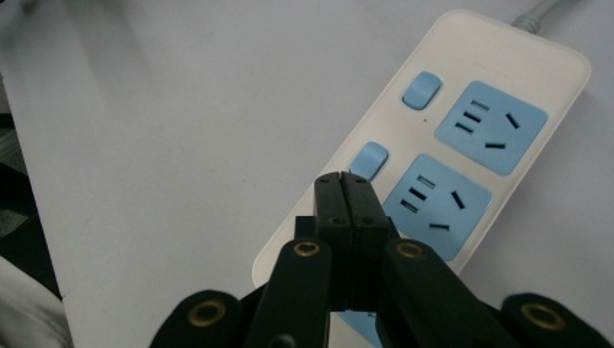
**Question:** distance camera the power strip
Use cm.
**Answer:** 13.4 centimeters.

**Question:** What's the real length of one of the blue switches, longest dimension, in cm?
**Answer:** 1.8 centimeters.

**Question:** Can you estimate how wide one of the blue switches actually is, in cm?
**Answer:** 1.1 centimeters.

